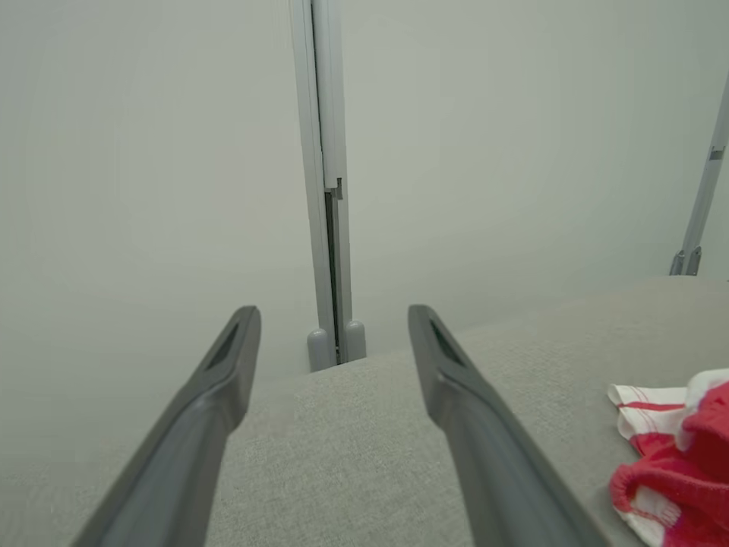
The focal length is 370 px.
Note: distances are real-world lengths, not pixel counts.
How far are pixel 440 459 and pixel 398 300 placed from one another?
0.496 metres

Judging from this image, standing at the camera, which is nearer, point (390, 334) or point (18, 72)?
point (18, 72)

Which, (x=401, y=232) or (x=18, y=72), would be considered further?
(x=401, y=232)

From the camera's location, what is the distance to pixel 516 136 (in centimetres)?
72.0

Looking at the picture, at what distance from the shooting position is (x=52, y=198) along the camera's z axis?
1.488ft

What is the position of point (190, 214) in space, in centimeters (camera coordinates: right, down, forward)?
(-25.2, -8.6, 53.1)

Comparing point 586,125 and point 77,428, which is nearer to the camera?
point 77,428

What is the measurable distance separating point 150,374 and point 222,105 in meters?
0.427

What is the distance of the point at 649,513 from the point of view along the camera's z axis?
188 millimetres

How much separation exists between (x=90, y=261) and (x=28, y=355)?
0.553 ft

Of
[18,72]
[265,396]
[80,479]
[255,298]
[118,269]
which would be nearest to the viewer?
[80,479]

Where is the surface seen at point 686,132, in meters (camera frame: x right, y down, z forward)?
(0.766, -0.335, 0.907)

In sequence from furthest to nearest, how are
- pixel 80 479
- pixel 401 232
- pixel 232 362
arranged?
pixel 401 232, pixel 80 479, pixel 232 362

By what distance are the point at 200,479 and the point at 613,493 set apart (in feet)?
0.735

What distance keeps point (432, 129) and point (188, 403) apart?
2.148ft

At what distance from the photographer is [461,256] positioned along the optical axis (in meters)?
0.758

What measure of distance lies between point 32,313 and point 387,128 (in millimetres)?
594

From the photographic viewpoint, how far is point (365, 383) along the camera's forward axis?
1.098 feet

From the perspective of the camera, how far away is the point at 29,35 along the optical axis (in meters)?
0.399

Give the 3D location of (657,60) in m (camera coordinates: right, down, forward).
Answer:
(0.612, -0.445, 0.796)

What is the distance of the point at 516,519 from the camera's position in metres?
0.055

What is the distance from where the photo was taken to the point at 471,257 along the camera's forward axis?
2.525ft

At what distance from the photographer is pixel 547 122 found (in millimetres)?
738
